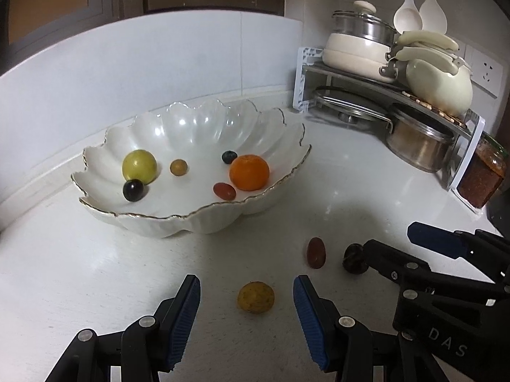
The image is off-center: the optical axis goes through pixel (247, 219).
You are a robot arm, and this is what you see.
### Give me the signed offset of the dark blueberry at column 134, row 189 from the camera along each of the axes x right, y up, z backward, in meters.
(-0.130, 0.040, -0.232)

